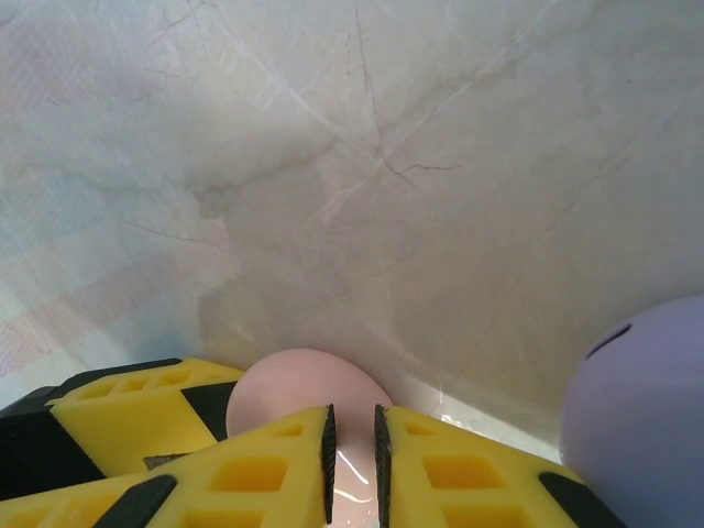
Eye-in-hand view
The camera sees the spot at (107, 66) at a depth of 11.7 centimetres.
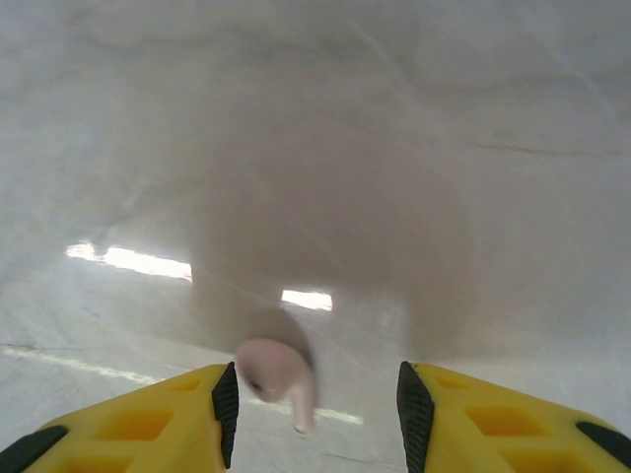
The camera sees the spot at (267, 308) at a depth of 9.5 centimetres.
